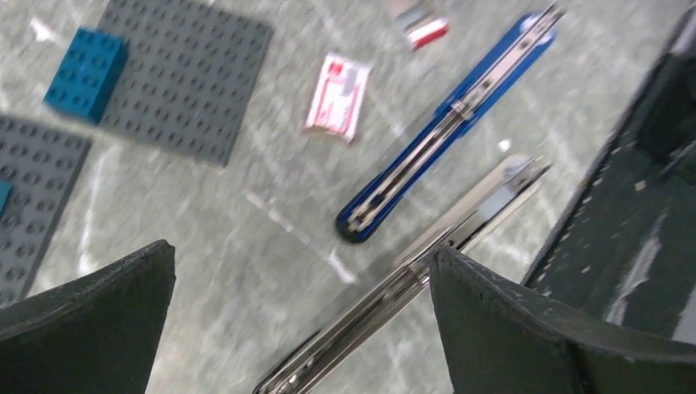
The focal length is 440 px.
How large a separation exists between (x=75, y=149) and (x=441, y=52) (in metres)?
0.31

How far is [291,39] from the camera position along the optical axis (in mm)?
365

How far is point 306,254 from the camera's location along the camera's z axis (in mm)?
324

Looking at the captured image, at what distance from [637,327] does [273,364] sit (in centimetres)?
28.8

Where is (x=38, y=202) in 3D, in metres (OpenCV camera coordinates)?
(-0.214, 0.004, 0.285)

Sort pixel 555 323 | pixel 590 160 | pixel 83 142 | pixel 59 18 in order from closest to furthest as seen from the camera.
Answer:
pixel 555 323 → pixel 83 142 → pixel 59 18 → pixel 590 160

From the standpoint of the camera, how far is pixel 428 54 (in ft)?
1.27

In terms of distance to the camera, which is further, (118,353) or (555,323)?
(118,353)

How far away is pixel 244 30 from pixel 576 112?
0.30 m

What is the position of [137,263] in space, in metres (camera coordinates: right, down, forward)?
(-0.058, 0.018, 0.116)

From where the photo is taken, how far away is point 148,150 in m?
0.32

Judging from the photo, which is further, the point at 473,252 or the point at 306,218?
the point at 473,252

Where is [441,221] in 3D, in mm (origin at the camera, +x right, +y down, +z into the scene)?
(73, 19, 349)

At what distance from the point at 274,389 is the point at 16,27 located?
334 millimetres

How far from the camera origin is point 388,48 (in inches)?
15.01

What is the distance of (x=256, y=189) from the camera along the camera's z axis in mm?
328

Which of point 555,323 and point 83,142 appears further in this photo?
point 83,142

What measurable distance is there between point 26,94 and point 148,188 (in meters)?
0.12

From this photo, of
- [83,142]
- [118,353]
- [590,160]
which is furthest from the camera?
[590,160]

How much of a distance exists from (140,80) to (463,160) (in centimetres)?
26.5

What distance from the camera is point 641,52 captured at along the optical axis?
0.44m

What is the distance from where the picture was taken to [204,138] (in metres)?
0.32

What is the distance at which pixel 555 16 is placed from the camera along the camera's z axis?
0.42 meters
